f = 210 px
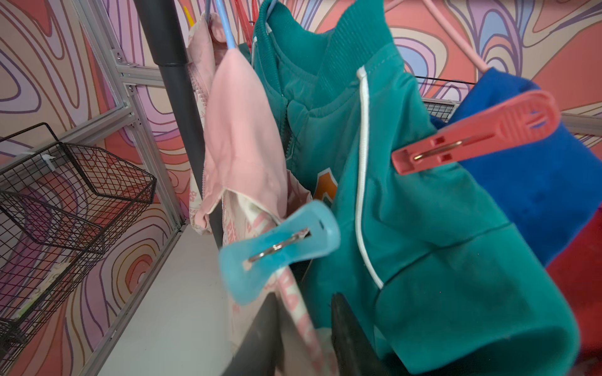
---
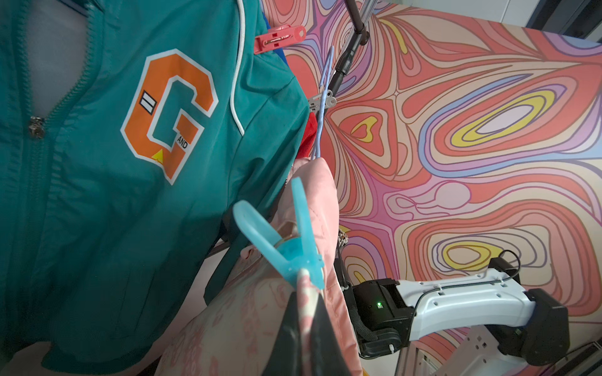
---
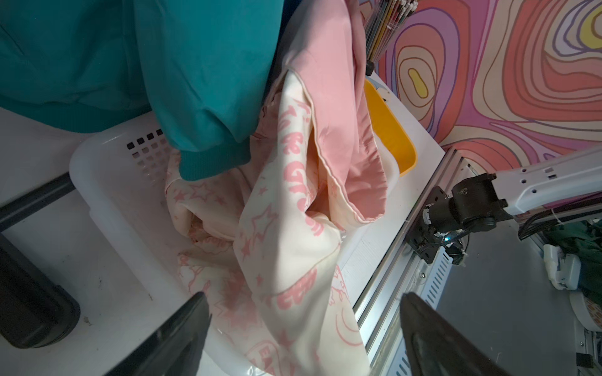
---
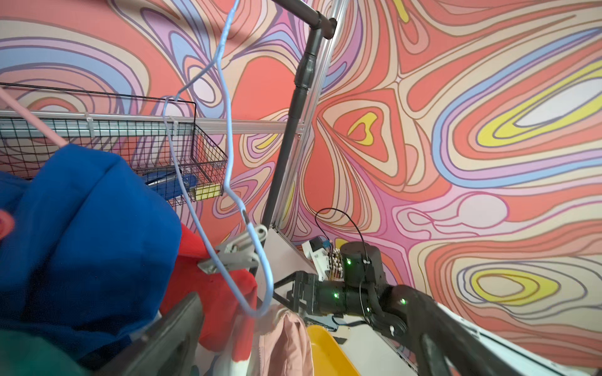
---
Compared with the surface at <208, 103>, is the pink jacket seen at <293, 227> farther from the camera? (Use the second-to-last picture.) no
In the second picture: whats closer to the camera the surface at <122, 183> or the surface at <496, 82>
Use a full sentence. Of the surface at <122, 183> and the surface at <496, 82>, the camera is closer to the surface at <122, 183>.
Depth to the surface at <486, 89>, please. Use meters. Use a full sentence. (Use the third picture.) The picture puts the surface at <486, 89> at a depth of 0.541 m.
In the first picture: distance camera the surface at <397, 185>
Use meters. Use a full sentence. The surface at <397, 185> has a depth from the camera of 0.116 m.
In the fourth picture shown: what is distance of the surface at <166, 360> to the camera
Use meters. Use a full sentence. From where the picture was taken, the surface at <166, 360> is about 0.074 m away.
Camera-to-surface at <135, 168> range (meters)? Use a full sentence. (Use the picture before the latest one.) The distance from the camera to the surface at <135, 168> is 0.239 m.
